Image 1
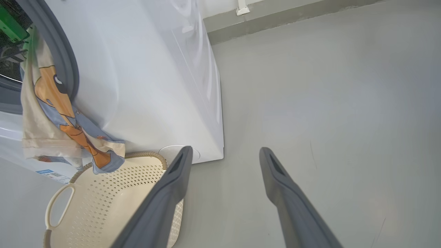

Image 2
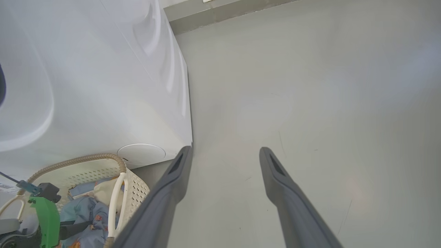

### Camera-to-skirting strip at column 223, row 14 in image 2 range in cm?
Approx. 79.6 cm.

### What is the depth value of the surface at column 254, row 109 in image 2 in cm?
Approx. 49.5 cm.

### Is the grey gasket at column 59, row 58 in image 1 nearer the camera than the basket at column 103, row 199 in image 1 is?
Yes.

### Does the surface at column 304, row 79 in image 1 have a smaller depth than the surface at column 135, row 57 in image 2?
No.

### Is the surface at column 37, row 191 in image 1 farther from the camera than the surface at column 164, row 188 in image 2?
Yes.

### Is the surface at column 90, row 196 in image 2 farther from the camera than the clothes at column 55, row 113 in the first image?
Yes.

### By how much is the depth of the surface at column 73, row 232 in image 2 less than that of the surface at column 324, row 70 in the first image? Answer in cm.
26.8 cm.

